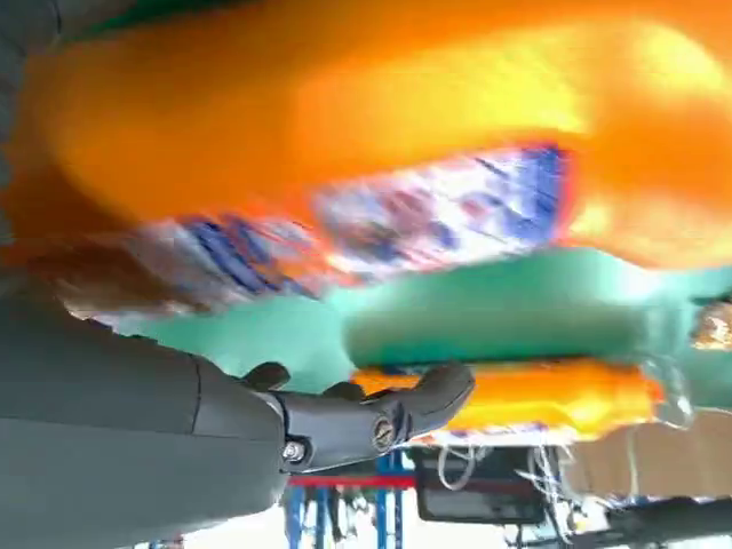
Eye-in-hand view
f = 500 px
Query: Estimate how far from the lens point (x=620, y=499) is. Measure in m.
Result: about 0.650 m
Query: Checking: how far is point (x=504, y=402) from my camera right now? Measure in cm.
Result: about 43.5 cm
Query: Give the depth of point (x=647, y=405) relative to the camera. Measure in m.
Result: about 0.406 m
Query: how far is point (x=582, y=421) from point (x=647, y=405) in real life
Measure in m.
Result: about 0.052 m
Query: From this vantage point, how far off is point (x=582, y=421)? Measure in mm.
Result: about 415 mm
